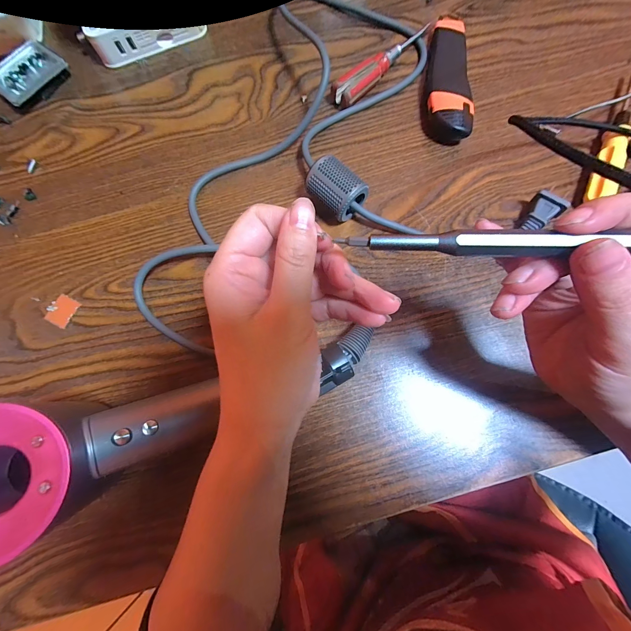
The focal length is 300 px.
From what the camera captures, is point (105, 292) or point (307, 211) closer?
point (307, 211)

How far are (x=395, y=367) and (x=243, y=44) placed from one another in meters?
0.376

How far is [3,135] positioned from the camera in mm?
311

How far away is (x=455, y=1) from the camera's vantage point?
33.3 cm

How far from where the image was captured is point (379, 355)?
0.258 meters

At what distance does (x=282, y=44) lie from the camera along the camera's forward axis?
32.7 centimetres

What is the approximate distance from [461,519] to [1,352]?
19.44 inches

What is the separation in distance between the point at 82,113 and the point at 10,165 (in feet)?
0.290

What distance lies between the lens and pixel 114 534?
0.243 metres

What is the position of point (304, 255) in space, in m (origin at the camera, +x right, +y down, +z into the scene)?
(-0.005, -0.025, 0.129)

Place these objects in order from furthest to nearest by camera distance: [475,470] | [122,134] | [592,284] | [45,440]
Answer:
[122,134], [475,470], [45,440], [592,284]

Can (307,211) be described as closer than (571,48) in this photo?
Yes

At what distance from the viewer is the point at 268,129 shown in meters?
0.307

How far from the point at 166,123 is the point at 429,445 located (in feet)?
1.288

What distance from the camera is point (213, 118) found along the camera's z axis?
311 mm

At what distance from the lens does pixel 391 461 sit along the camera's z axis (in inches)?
9.49

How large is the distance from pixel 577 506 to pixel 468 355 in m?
0.488

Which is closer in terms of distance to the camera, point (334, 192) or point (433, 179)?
point (334, 192)

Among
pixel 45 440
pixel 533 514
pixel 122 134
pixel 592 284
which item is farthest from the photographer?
pixel 533 514

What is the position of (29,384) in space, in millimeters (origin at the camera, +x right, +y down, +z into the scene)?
(-248, 60, 263)

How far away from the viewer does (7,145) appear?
309mm

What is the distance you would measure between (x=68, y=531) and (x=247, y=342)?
0.259m

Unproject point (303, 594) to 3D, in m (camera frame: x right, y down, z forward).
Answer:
(-0.015, 0.343, 0.372)
